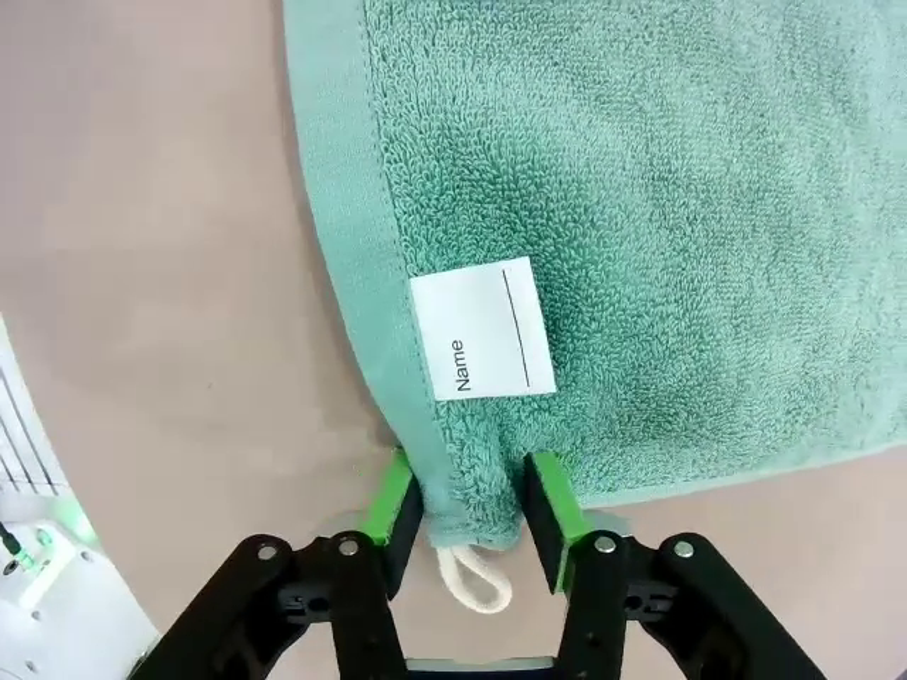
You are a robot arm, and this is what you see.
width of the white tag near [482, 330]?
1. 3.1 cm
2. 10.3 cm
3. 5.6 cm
1
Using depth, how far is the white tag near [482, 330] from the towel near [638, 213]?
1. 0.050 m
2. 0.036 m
1
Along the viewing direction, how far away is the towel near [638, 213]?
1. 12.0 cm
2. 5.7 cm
1
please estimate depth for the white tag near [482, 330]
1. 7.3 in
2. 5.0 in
2
